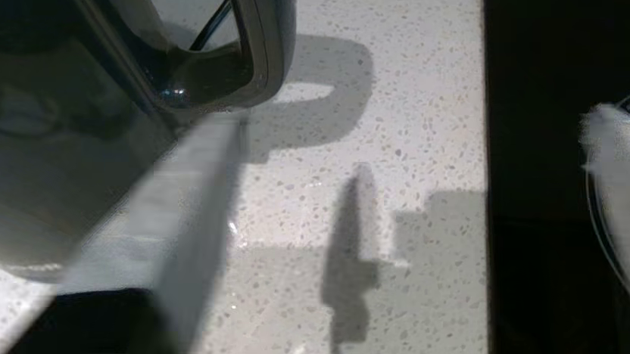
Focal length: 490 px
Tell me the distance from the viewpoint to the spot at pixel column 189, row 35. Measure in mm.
I'd say 355 mm.
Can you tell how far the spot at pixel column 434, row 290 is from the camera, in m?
It's roughly 0.280 m from the lens.
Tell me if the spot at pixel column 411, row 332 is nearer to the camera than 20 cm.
no
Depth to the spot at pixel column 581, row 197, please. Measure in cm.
It's about 29.6 cm away.
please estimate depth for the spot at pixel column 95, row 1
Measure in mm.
It's 164 mm away.
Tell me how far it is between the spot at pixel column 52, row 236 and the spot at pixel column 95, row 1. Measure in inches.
Close to 4.9 in.
